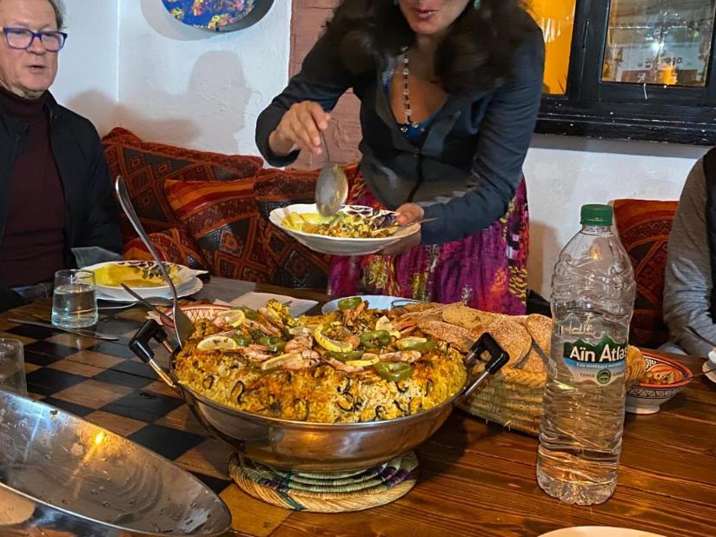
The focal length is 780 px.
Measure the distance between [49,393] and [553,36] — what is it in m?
2.24

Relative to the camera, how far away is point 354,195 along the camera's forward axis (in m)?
2.01

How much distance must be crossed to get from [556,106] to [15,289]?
187 cm

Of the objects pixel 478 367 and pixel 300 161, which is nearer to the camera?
pixel 478 367

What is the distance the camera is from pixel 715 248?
2059mm

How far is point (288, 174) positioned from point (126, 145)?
81 centimetres

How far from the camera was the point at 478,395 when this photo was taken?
3.61 feet

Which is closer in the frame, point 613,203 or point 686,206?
point 686,206

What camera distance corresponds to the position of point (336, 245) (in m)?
1.40

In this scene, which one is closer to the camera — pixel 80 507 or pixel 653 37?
pixel 80 507

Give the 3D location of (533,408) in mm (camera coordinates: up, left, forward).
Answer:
(-188, -235, 1054)

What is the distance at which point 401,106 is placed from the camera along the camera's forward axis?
189cm

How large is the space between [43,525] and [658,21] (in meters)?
2.61

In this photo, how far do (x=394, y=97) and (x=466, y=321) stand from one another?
2.75ft

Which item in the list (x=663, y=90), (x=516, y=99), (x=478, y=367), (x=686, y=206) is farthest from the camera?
(x=663, y=90)

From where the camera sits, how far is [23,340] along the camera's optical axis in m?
1.35

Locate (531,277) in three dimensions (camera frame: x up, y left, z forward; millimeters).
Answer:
(-34, -663, 2980)

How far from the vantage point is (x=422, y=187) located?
1920 millimetres

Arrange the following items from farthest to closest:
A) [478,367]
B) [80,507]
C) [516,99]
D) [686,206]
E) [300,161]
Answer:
[300,161]
[686,206]
[516,99]
[478,367]
[80,507]

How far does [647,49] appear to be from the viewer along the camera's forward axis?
8.77ft

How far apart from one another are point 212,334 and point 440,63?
108 centimetres

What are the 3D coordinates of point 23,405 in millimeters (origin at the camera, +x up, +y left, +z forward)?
(-151, 370, 869)

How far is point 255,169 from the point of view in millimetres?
3005
